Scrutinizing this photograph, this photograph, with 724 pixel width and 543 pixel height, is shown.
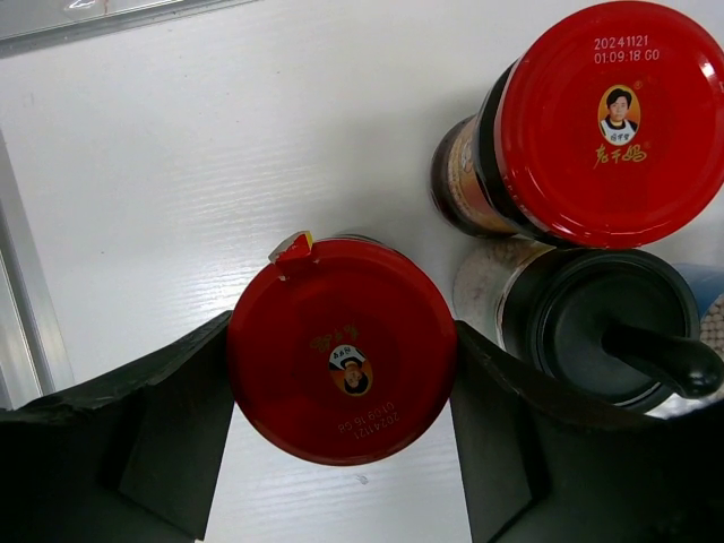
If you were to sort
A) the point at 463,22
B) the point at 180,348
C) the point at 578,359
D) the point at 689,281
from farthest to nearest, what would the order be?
1. the point at 463,22
2. the point at 689,281
3. the point at 578,359
4. the point at 180,348

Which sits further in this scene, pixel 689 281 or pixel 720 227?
pixel 720 227

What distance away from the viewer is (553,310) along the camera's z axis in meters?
0.149

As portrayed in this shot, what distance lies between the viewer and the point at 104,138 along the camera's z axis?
0.812 feet

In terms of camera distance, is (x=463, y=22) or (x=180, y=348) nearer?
(x=180, y=348)

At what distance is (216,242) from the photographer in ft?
0.833

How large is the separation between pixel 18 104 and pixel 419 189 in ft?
0.750

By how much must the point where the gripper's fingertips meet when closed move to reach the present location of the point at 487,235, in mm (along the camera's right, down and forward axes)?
(71, -37, 82)

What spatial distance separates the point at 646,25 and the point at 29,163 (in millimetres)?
294

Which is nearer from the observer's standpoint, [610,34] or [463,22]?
[610,34]

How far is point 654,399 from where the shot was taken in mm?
152

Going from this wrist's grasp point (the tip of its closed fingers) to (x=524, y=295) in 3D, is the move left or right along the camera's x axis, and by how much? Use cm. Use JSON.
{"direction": "right", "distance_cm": 6.4}

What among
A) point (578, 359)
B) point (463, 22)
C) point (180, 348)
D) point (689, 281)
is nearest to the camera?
point (180, 348)

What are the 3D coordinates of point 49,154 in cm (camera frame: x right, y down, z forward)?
(-17.7, -6.9, 24.8)

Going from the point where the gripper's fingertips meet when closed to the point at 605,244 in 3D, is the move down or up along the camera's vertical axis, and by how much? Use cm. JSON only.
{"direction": "up", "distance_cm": 2.5}

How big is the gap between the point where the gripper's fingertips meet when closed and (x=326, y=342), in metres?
0.030

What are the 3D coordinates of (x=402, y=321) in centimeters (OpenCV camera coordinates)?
(1.1, 1.2, 11.9)

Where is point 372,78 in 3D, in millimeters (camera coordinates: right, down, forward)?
(6, -109, 245)

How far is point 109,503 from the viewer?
0.238ft

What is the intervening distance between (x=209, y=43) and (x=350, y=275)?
0.646 feet

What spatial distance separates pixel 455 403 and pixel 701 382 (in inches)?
2.48

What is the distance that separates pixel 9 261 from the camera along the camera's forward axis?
0.836 feet

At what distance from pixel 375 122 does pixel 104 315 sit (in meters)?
0.192

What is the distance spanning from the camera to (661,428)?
0.043 m

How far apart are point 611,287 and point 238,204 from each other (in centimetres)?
19.1

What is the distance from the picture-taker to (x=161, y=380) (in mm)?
89

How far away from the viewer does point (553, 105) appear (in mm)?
117
